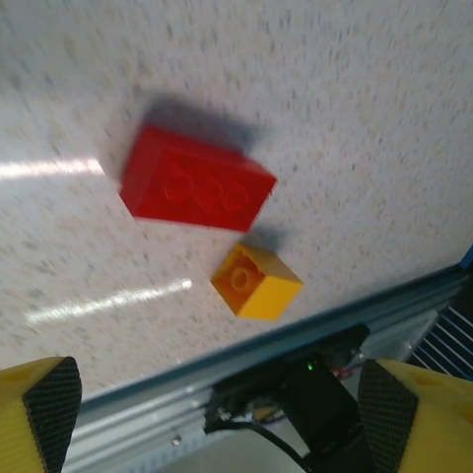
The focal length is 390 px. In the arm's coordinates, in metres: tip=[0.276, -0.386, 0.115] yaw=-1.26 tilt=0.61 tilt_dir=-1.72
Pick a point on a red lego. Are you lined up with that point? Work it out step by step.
Red lego: at (184, 179)
Where the gripper would land, going straight down: (91, 182)
Error right in the picture ≈ 0.031 m
Error up in the picture ≈ 0.004 m
Picture right, in the arm's axes = (cos(yaw), sin(yaw)) = (cos(-1.26), sin(-1.26)) = (0.306, -0.952)
Picture up, in the arm's axes = (-sin(yaw), cos(yaw)) = (0.952, 0.306)
Move = error right * picture right + error up * picture up = 0.031 * (0.306, -0.952) + 0.004 * (0.952, 0.306) = (0.013, -0.028) m
New position = tip + move = (0.276, -0.386) + (0.013, -0.028) = (0.289, -0.414) m
Distance to move = sqrt(0.013^2 + (-0.028)^2) = 0.031 m
Lined up (within 0.02 m)? 0.031 >= 0.02, so no
